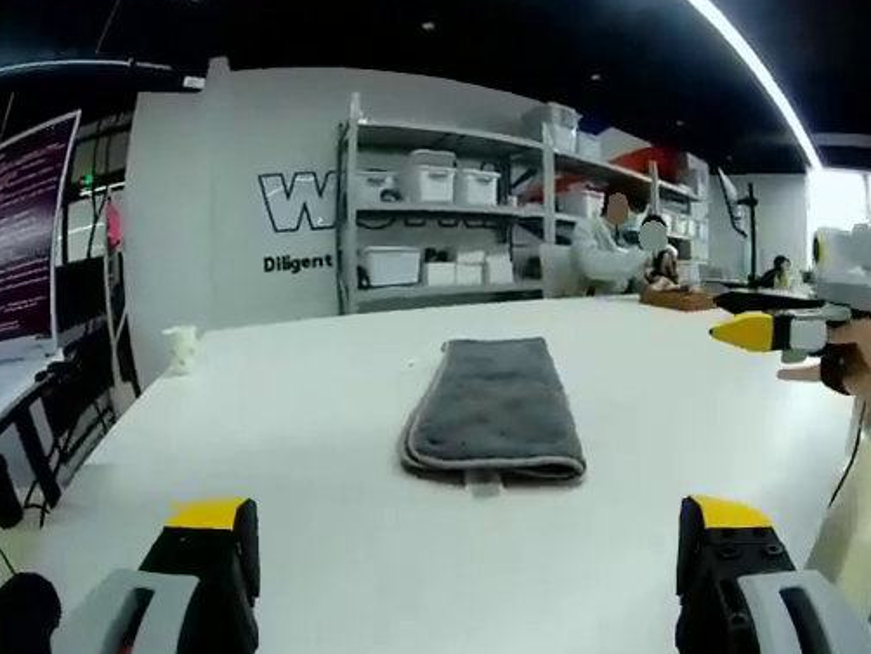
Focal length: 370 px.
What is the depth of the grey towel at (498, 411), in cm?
39.1
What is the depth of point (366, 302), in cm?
269.7
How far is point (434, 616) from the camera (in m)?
0.164
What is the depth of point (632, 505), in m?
0.251
